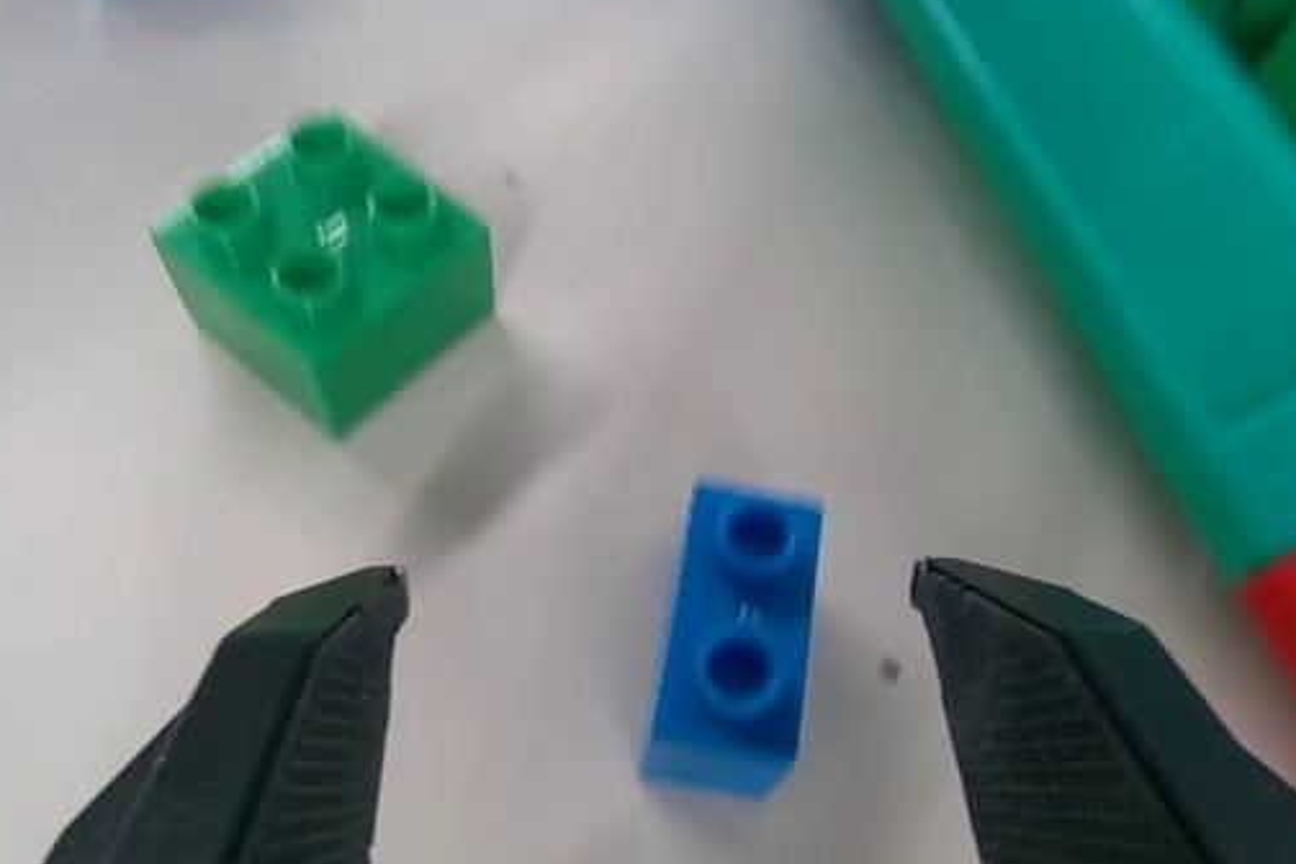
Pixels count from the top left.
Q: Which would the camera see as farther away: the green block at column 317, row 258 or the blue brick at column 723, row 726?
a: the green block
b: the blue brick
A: a
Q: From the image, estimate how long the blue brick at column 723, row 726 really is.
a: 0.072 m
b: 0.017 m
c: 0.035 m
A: c
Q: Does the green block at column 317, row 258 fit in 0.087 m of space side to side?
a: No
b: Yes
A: b
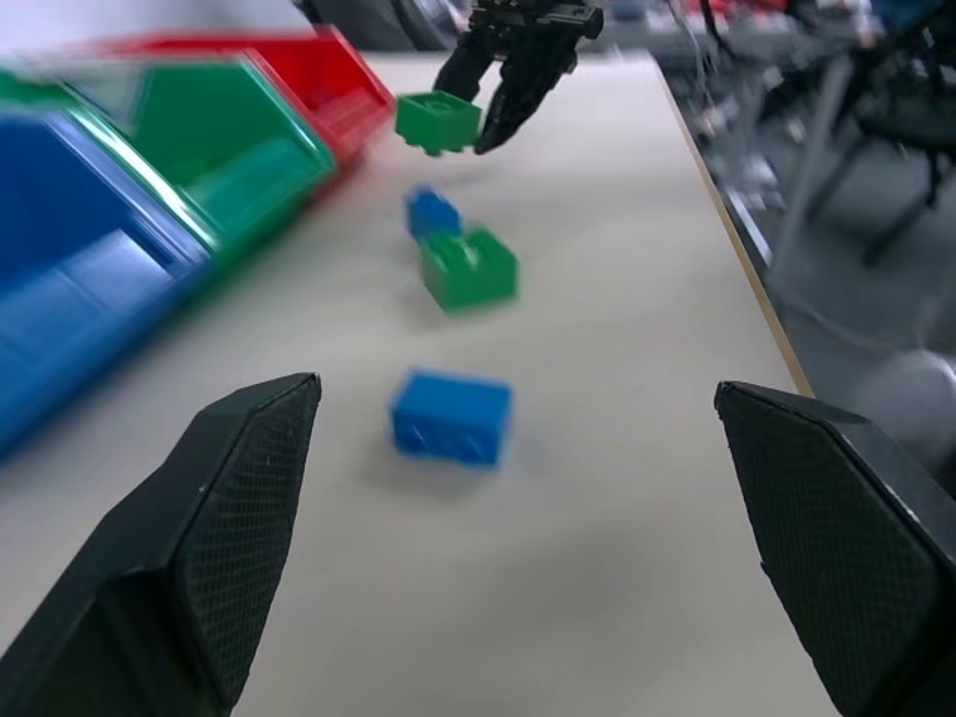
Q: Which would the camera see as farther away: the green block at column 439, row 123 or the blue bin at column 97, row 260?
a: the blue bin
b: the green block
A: b
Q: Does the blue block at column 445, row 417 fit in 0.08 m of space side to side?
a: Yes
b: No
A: a
